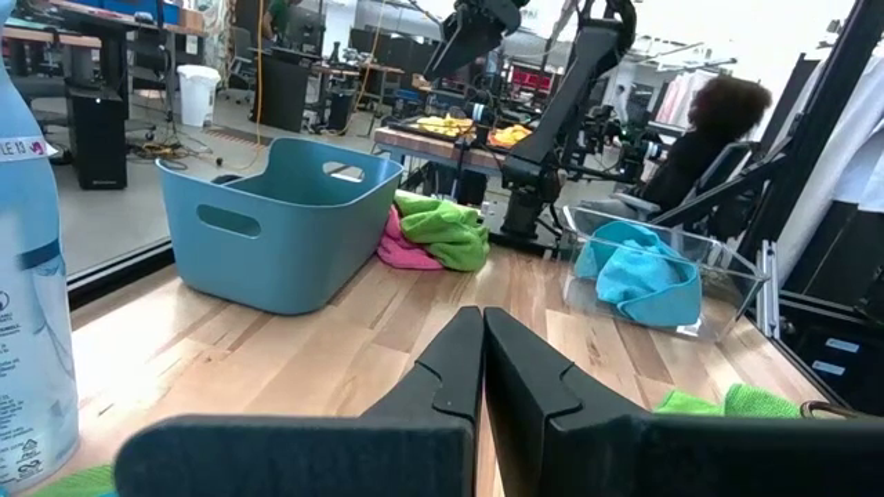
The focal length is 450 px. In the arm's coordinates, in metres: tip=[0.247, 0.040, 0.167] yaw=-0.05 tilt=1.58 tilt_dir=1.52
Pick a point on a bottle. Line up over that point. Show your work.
Bottle: pixel (37, 385)
Going straight down, the gripper lands: below the picture
Offset right in the picture: about -0.195 m
Offset up in the picture: about 0.088 m
Picture right, in the arm's axes = (cos(yaw), sin(yaw)) = (cos(-0.05), sin(-0.05)) = (0.999, -0.050)
Picture up, in the arm's axes = (-sin(yaw), cos(yaw)) = (0.050, 0.999)
Move = offset right * picture right + offset up * picture up = -0.195 * (0.999, -0.050) + 0.088 * (0.050, 0.999) = (-0.190, 0.098) m
Target = tip + move = (0.247, 0.040) + (-0.190, 0.098) = (0.057, 0.138) m
Length of the move = sqrt((-0.190)^2 + 0.098^2) = 0.214 m
Already lined up (within 0.02 m)? 0.214 >= 0.02, so no
